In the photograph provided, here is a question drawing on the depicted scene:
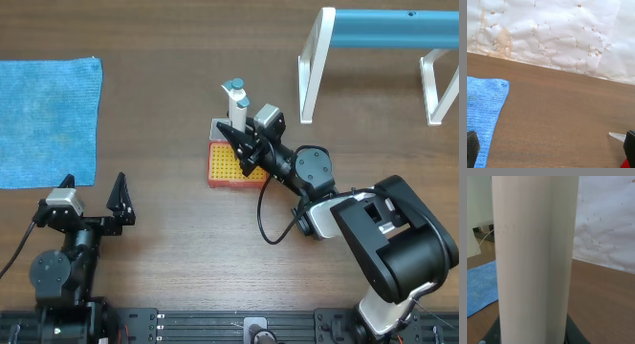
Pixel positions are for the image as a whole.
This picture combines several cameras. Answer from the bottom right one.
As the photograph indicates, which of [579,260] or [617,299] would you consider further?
[579,260]

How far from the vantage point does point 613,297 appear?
0.386m

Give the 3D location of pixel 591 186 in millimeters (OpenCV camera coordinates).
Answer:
(126, -233, 503)

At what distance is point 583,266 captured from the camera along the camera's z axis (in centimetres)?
56.2

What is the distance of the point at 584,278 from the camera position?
47.7cm

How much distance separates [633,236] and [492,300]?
0.429 meters

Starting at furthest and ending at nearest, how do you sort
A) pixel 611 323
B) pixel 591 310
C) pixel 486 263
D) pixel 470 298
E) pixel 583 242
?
pixel 486 263 > pixel 583 242 > pixel 470 298 > pixel 591 310 > pixel 611 323

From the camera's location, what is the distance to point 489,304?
39.4cm

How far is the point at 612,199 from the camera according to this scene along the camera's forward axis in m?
0.469

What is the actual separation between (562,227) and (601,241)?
0.509m

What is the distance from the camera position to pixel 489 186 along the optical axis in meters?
1.691

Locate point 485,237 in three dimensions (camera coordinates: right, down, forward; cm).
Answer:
(-70.4, -24.6, 157.9)

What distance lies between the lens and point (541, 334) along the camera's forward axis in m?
0.055

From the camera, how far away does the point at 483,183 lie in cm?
163.6

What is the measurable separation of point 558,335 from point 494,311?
1.148ft

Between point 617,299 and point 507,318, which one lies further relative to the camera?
point 617,299

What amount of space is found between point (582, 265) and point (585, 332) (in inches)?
11.78

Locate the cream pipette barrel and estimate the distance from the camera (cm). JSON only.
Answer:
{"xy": [535, 256], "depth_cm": 4.7}
